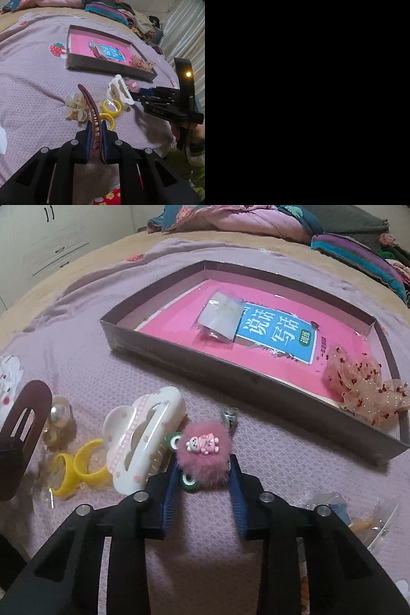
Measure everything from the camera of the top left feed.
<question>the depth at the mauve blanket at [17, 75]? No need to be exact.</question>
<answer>It's about 12 centimetres away.</answer>
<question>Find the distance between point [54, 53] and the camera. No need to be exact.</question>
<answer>It's 20 centimetres away.</answer>
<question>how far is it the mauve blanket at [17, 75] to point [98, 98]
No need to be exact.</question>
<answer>My estimate is 17 centimetres.</answer>
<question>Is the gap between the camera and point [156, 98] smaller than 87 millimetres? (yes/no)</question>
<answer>no</answer>
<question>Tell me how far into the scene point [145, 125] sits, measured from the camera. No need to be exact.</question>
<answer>Somewhere near 21 centimetres.</answer>
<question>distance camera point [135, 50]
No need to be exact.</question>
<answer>Maybe 39 centimetres.</answer>
